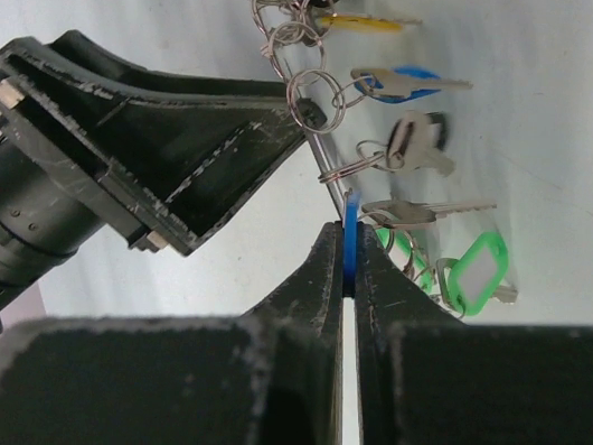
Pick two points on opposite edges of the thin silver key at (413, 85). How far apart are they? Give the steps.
Actual span ≈ 5.5 cm
Edge pixels: (355, 80), (465, 90)
Span in the image = √((465 − 355)² + (90 − 80)²) = 110 px
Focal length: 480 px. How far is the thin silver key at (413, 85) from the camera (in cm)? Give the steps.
Distance = focal length × actual span / span in the image = 480 × 5.5 / 110 = 24.0 cm
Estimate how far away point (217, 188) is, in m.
0.204
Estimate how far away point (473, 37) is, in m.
0.215
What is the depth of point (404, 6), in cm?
23.1
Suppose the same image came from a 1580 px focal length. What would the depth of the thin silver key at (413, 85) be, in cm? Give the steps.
Distance = focal length × actual span / span in the image = 1580 × 5.5 / 110 = 79.0 cm
